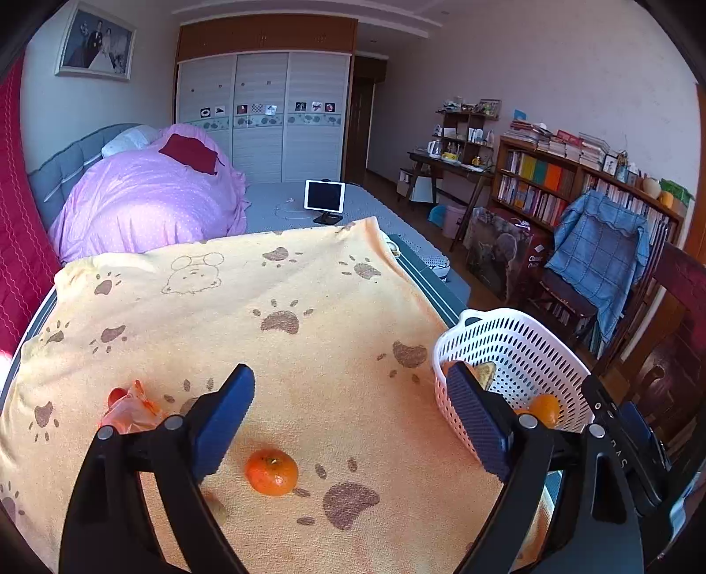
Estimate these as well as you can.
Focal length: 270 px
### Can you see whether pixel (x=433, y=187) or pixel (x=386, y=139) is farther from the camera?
pixel (x=386, y=139)

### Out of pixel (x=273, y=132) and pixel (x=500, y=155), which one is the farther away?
pixel (x=273, y=132)

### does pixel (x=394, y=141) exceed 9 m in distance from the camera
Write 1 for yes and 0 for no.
0

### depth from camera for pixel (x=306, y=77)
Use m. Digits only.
2.71

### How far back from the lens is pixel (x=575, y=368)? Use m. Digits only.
0.21

